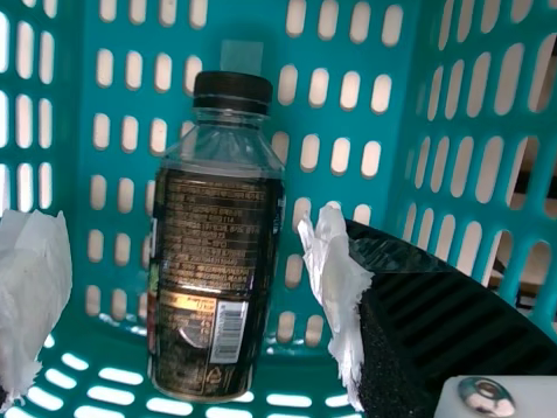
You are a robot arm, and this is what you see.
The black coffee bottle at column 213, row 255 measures 5.9 centimetres across.
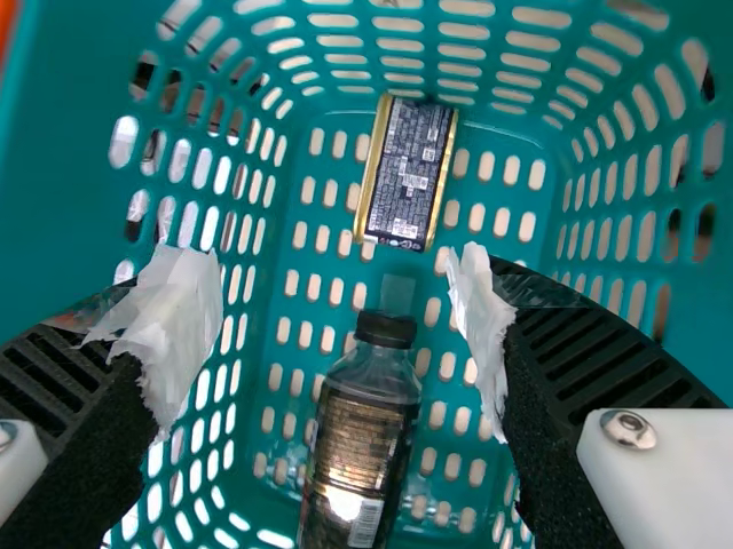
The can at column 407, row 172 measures 5.0 centimetres across.
